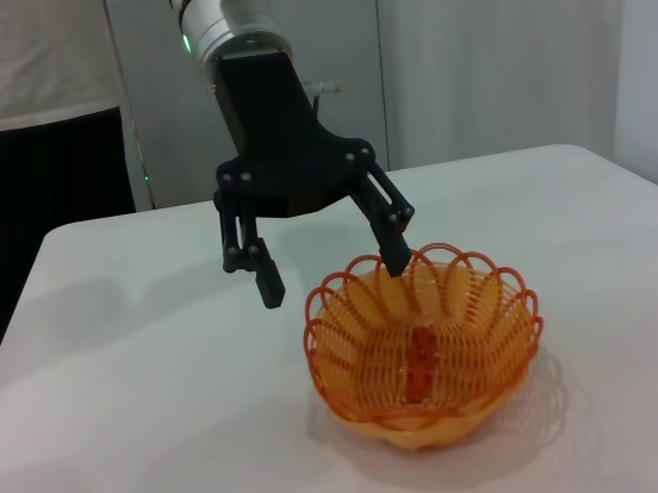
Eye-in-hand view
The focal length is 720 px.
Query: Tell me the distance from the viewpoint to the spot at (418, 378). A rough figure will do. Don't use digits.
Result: Eighteen inches
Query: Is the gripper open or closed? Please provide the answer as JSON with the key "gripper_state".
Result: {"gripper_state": "open"}
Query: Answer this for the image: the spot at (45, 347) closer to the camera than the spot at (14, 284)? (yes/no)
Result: Yes
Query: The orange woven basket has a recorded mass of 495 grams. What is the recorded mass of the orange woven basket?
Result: 495 grams.
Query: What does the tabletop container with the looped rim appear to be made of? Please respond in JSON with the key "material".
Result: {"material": "woven wicker or wicker-like plastic"}
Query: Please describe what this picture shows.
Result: A black robotic gripper is positioned above a white table, beside an orange woven basket with a reddish object inside it.
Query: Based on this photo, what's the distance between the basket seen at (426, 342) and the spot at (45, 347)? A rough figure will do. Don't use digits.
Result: Eleven inches
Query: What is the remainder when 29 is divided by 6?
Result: The remainder is 5.
